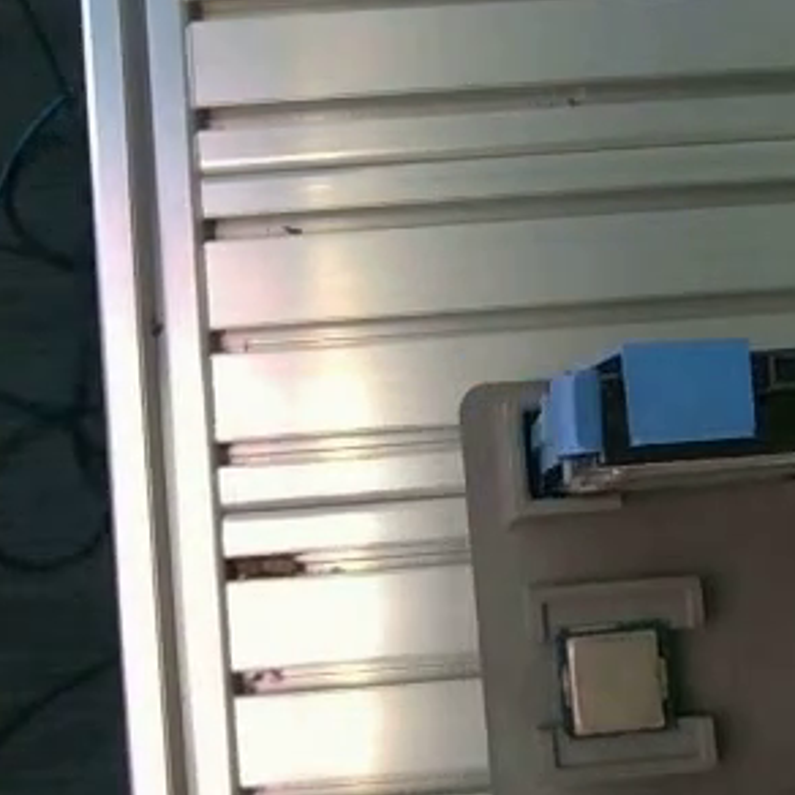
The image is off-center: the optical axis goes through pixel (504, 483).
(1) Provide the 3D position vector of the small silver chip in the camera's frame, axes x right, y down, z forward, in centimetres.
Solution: (3.6, 6.2, 35.7)
